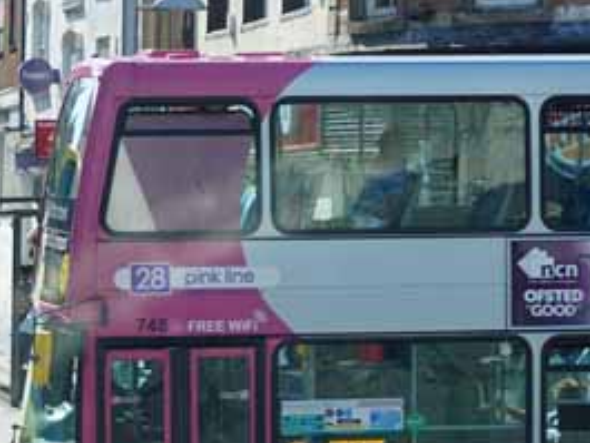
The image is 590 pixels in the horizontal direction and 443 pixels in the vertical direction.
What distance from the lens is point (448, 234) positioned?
16.1 metres

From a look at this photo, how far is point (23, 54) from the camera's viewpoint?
198ft

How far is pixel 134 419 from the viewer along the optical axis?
1586 cm

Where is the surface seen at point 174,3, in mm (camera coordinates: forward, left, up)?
(28840, 1379, 2503)

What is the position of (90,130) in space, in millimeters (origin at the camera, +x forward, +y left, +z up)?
(15743, 1284, 573)

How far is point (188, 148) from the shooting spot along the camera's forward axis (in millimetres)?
15812

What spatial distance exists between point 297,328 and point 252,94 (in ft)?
4.96

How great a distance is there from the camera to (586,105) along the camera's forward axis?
16310 mm

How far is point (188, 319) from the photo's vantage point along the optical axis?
15863mm

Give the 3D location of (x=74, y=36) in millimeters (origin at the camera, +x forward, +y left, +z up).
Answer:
(53999, 4740, 3976)

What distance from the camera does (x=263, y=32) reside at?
37009 mm

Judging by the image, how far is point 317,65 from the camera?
635 inches

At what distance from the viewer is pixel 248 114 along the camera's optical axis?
15.9 m

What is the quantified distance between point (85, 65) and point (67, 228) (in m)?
1.19

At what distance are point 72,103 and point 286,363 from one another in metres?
2.20

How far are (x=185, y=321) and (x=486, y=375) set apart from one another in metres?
2.00

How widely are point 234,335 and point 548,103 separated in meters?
2.52

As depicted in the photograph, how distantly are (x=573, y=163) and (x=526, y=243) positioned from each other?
0.62m
